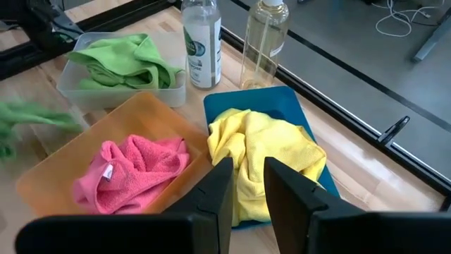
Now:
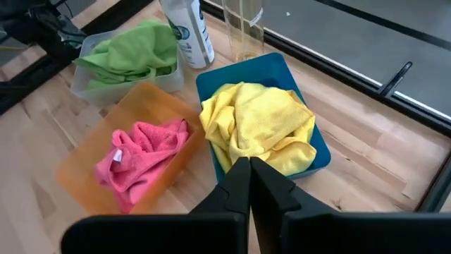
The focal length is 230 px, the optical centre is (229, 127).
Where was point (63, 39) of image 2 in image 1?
[54, 30]
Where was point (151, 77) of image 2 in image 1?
[155, 88]
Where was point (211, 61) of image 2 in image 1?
[216, 82]
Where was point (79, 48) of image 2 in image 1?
[71, 42]
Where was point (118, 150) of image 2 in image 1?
[109, 165]
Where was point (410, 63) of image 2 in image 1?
[408, 118]
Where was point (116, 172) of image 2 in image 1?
[101, 191]
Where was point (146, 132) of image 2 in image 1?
[140, 148]
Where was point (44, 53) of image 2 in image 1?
[27, 40]
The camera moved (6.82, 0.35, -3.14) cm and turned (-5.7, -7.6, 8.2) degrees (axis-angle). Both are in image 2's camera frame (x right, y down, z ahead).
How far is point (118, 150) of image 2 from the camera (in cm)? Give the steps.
Match in image 1: (109, 165)
Lens distortion: small
Without the rotation = (109, 165) rotated by (5.7, 7.6, -8.2) degrees = (151, 154)
Parallax in x = 151 - 118 = 33 px
Pixels from centre = 151 - 229 = -78 px
Depth = (focal length × move right - pixels from centre × move ahead) / parallax = (230 × 6.82 - (-78) × (-3.14)) / 33 = (1568.6 - 244.92) / 33 = 1323.68 / 33 = 40.1 cm
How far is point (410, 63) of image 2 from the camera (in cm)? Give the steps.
Match in image 1: (408, 118)
Lens distortion: small
Without the rotation = (408, 118) rotated by (5.7, 7.6, -8.2) degrees = (461, 61)
Parallax in x = 461 - 410 = 51 px
Pixels from centre = 461 - 229 = 232 px
Depth = (focal length × move right - pixels from centre × move ahead) / parallax = (230 × 6.82 - 232 × (-3.14)) / 51 = (1568.6 - (-728.48)) / 51 = 2297.08 / 51 = 45.0 cm
